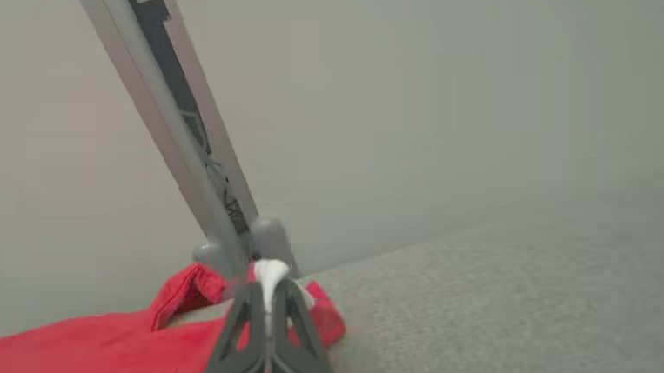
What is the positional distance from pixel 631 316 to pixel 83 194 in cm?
46.0

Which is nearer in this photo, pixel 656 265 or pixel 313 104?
pixel 656 265

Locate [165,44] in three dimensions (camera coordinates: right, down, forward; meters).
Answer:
(-0.154, -0.132, 0.391)

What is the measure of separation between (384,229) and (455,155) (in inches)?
4.75

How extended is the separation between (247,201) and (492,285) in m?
0.337

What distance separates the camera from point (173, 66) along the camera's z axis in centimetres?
40.1

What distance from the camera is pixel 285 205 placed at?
0.510 m

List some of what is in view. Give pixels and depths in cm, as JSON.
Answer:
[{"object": "metal post", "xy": [160, 88], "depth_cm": 40.5}]

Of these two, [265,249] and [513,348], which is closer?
[513,348]

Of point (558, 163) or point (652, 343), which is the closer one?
point (652, 343)

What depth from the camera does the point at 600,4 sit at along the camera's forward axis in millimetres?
456

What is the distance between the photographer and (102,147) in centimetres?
41.2

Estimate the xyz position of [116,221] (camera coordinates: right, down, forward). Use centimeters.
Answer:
(-24.4, 3.9, 45.7)

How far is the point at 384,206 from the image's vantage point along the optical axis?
0.538 metres

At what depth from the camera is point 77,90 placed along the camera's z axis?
15.03 inches

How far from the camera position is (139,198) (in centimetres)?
45.0

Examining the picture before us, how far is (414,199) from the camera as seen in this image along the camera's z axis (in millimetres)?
540

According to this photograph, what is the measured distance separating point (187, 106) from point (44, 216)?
0.205 meters
